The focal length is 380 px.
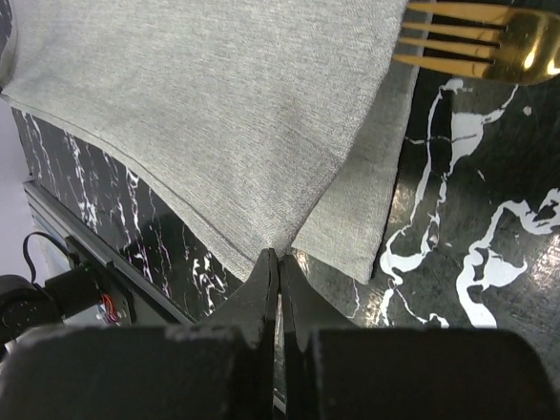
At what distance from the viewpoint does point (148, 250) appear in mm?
415

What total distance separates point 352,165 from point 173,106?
13.6 cm

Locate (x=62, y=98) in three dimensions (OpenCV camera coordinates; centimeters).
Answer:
(-20.8, -10.6, 35.7)

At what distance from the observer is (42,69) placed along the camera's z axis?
395 mm

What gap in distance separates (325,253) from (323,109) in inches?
3.49

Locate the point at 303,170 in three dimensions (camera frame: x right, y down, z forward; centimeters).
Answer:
(1.2, -2.0, 18.6)

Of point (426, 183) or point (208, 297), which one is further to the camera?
point (208, 297)

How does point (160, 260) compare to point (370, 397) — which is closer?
point (370, 397)

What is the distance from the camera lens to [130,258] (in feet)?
1.508

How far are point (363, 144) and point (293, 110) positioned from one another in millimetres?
40

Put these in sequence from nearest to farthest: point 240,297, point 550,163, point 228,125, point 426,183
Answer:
point 240,297
point 550,163
point 426,183
point 228,125

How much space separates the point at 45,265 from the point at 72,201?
0.364m

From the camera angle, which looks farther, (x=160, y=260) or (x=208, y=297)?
(x=160, y=260)

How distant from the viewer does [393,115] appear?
171 mm

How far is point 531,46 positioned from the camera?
127mm

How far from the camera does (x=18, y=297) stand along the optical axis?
46.0 centimetres

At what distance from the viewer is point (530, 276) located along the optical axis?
15.2cm

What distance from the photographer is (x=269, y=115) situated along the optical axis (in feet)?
0.663

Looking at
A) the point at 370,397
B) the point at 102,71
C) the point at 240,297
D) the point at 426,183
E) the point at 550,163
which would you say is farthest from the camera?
the point at 102,71

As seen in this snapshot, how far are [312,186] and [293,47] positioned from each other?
71 mm

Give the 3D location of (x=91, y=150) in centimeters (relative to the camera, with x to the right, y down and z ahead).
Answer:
(-21.8, -6.9, 43.1)

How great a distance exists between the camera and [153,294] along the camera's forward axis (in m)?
0.450

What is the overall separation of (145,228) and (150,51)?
0.193 meters
